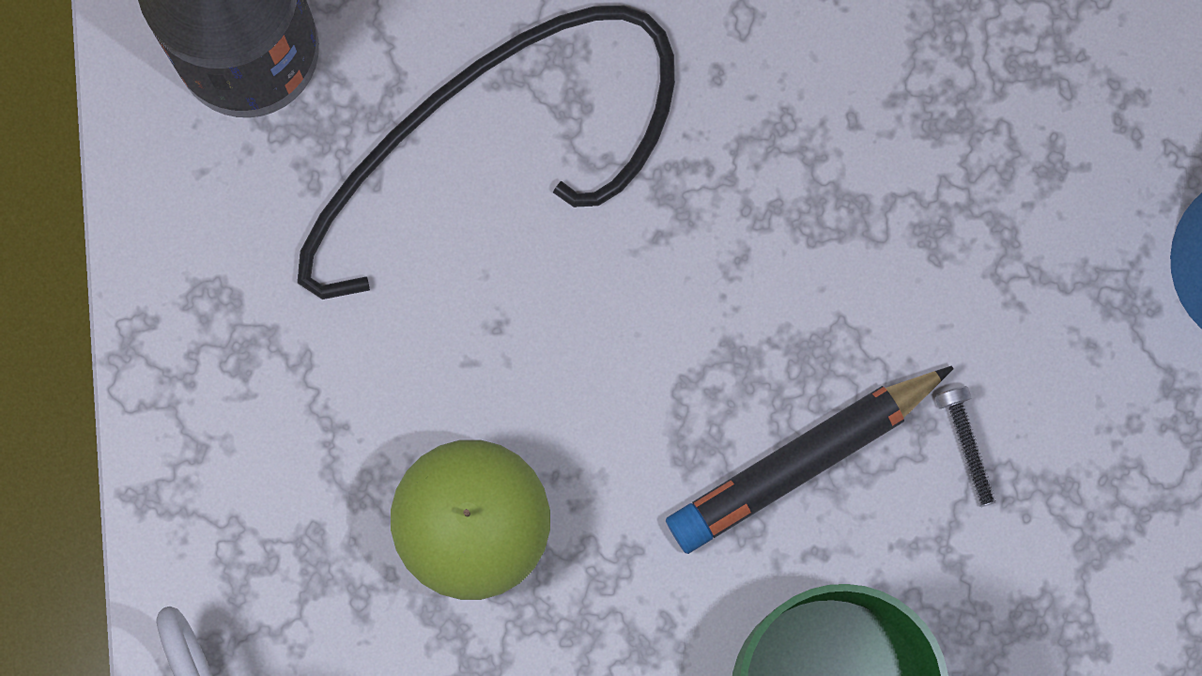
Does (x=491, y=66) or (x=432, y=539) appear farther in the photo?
(x=491, y=66)

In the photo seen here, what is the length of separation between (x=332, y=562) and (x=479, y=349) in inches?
4.47

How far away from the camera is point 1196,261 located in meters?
1.272

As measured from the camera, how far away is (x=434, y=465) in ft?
4.134

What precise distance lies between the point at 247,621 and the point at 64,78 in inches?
36.05

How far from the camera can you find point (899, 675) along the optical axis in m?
1.297

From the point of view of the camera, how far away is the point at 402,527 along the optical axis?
4.131ft

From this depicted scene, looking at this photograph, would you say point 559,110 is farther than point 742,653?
Yes

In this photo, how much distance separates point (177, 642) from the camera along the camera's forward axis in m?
1.236

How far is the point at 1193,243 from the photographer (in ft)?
4.187

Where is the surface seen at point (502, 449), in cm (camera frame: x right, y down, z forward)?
(-4.2, 4.7, 127.2)

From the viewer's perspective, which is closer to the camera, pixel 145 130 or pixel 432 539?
pixel 432 539

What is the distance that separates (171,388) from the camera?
1.318 metres

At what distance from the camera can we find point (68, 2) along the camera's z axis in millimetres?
2143

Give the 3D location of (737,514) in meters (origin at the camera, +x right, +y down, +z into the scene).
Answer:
(0.059, 0.077, 1.295)

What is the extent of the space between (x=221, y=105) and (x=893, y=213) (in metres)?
0.301

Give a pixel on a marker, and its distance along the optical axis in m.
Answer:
(799, 461), 1.296 m

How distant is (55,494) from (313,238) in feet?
2.719
